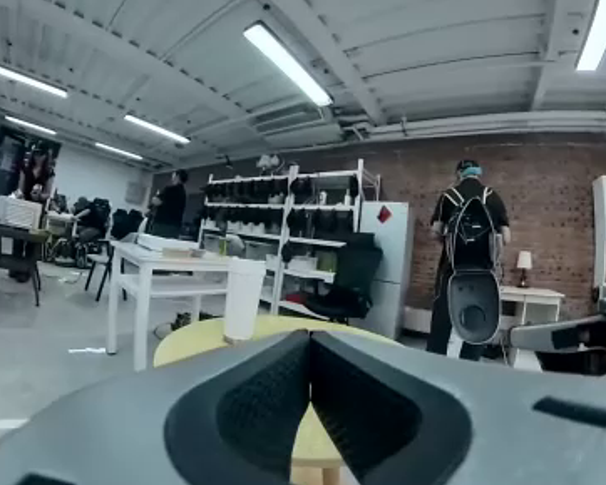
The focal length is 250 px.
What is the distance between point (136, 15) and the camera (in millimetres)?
1606

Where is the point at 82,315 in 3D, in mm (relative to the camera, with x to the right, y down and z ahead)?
(-2051, 742, 1922)

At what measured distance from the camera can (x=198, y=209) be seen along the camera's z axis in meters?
4.846

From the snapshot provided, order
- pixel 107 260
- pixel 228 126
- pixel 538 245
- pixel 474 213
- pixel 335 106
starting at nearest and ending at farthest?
pixel 474 213, pixel 538 245, pixel 107 260, pixel 335 106, pixel 228 126

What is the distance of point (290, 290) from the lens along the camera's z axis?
139.33 inches

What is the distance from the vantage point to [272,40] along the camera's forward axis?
5.295 ft

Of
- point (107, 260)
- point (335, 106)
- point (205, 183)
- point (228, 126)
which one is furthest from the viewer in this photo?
point (205, 183)

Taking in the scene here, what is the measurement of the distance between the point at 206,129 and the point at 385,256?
368.4 centimetres

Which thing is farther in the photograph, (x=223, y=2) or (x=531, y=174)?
(x=531, y=174)

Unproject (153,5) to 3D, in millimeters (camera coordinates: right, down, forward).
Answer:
(-1399, -2127, 1510)

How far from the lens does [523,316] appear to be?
182.0cm

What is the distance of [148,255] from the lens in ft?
4.228

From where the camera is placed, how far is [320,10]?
158.9 cm

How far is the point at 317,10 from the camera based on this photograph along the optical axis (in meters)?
1.593

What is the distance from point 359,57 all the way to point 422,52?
63.7 centimetres

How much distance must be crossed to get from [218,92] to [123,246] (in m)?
2.719

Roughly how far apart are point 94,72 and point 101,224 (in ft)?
9.181

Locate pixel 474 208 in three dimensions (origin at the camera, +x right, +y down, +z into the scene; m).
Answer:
(1.091, -0.195, 1.415)

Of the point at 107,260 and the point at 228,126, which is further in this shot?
the point at 228,126

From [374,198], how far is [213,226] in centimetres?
260.3

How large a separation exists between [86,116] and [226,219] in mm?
3718

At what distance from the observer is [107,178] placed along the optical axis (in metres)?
4.607

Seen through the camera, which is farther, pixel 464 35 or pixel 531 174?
pixel 531 174
